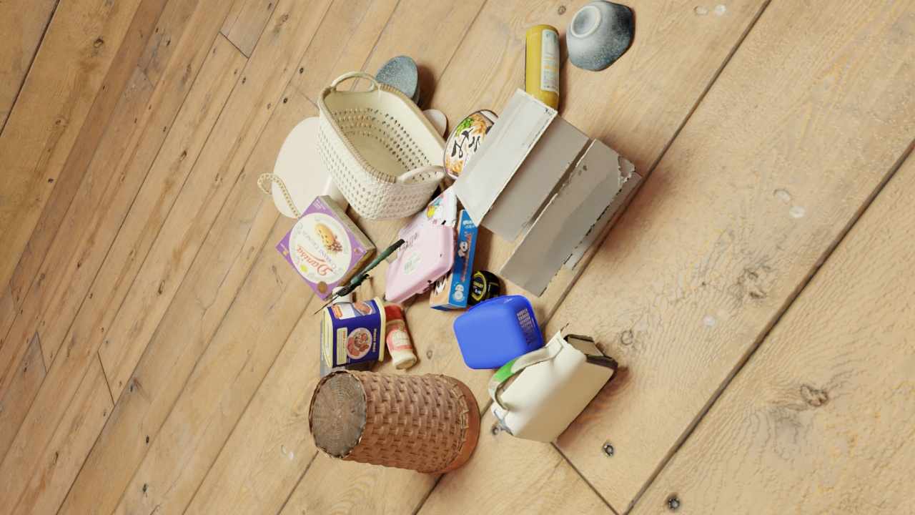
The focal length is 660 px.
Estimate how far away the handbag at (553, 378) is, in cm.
82.9
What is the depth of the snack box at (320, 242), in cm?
124.6
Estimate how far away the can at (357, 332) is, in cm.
110.0
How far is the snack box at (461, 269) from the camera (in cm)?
104.3
